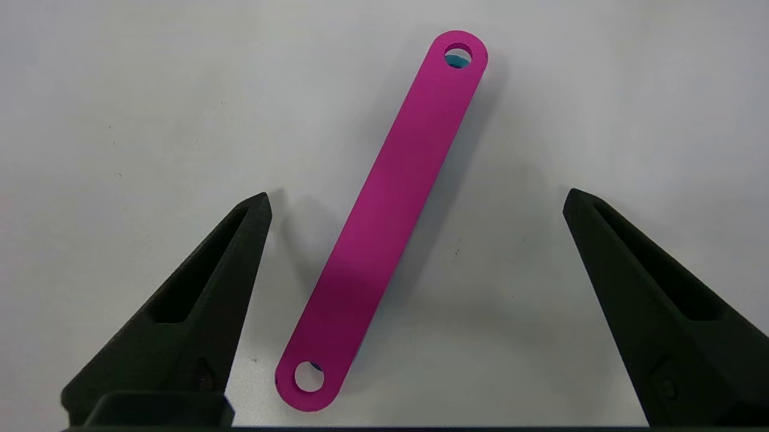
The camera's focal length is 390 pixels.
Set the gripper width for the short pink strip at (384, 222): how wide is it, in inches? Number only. 0.8
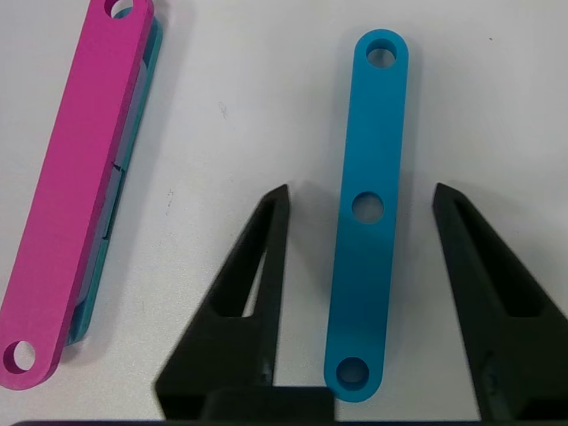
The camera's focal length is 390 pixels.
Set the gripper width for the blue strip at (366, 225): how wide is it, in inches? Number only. 0.7
